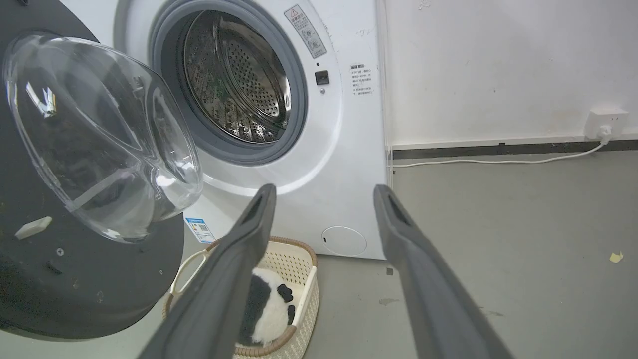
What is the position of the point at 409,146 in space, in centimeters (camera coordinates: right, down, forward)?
(38.1, -12.3, 100.8)

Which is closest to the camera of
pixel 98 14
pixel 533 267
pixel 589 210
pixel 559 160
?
pixel 98 14

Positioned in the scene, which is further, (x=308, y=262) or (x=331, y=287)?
(x=331, y=287)

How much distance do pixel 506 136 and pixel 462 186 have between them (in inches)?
10.67

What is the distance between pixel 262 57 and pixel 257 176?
393 millimetres

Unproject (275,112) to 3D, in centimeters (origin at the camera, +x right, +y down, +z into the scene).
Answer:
(-14.7, -22.8, 87.0)

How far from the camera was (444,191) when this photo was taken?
84.2 centimetres

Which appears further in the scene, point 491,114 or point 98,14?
point 491,114

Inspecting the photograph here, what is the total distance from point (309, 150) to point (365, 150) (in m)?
0.119

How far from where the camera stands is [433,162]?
3.249ft

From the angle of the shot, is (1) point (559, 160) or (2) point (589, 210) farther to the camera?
(1) point (559, 160)

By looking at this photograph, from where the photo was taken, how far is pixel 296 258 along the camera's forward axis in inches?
23.10

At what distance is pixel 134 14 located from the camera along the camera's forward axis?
1.467ft

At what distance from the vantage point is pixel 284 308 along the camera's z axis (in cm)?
51.7

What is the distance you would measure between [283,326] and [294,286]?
0.115 metres

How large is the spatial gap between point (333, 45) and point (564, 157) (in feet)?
3.227

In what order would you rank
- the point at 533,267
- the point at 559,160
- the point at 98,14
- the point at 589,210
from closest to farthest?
the point at 98,14, the point at 533,267, the point at 589,210, the point at 559,160

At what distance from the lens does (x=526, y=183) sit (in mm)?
783

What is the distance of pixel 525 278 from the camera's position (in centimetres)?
54.0

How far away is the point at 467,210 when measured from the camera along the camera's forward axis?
747 millimetres

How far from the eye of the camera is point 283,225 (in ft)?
2.104

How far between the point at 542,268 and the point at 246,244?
746 mm

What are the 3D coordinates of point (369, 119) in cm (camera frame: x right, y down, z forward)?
(8.9, -9.8, 41.9)
